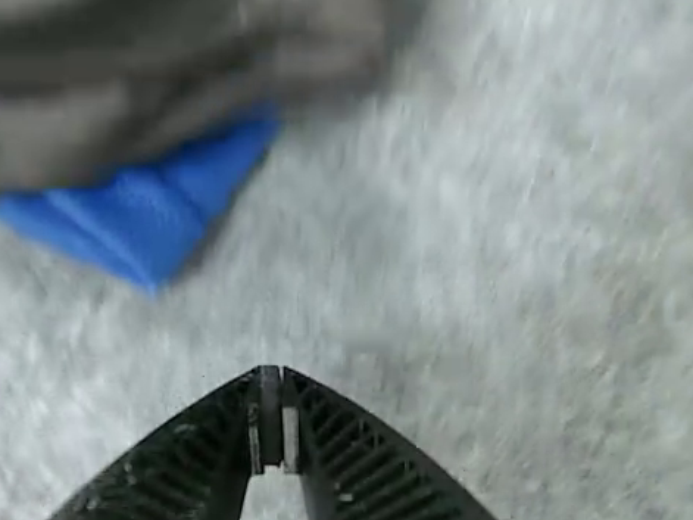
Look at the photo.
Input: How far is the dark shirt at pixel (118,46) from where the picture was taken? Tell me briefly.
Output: Close to 9.3 centimetres.
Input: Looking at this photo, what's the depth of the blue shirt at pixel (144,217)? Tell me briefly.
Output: The blue shirt at pixel (144,217) sits about 13.1 centimetres away.
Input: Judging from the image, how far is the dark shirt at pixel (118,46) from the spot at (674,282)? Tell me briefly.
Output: Approximately 12.6 centimetres.
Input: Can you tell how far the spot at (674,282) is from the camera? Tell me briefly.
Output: 15.4 centimetres or so.
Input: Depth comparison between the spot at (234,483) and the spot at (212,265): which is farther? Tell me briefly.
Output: The spot at (212,265) is the more distant one.
